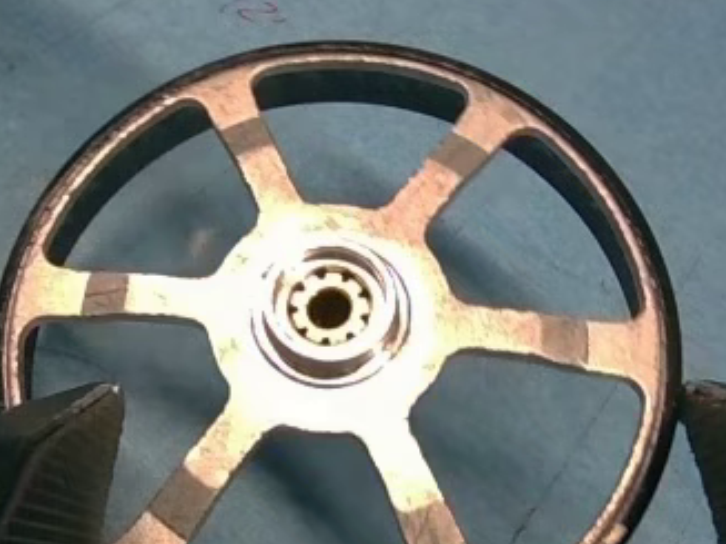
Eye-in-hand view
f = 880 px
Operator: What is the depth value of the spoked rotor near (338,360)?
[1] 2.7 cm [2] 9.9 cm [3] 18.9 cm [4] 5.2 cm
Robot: [2] 9.9 cm
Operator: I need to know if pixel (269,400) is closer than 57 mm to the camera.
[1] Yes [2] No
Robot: [2] No
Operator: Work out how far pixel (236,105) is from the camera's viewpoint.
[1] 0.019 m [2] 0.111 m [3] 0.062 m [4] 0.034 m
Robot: [2] 0.111 m
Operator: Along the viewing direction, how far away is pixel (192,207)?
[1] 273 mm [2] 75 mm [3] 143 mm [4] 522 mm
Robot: [3] 143 mm
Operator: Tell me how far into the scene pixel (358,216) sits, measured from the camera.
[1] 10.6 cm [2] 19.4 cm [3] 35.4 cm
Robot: [1] 10.6 cm
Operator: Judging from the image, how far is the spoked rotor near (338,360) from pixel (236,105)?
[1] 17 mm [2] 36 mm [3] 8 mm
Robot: [2] 36 mm
